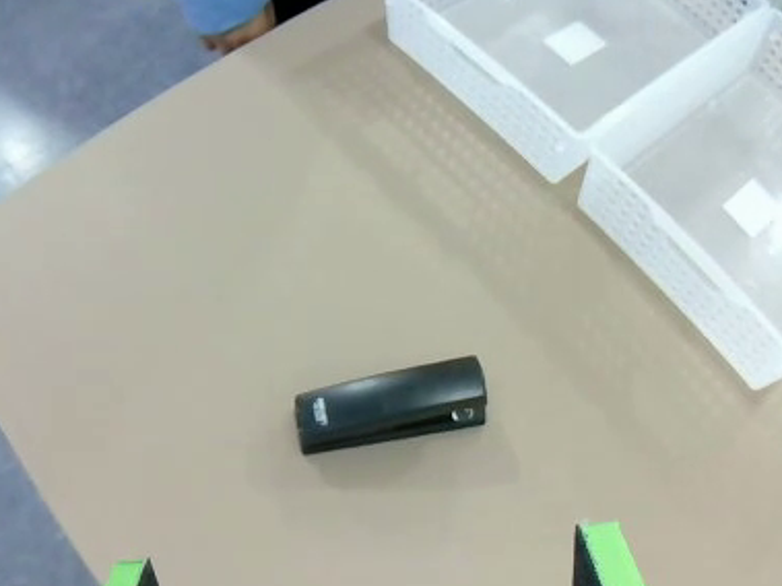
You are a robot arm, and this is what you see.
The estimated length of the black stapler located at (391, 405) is 11.4 cm.
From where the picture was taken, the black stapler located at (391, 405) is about 43.4 cm away.
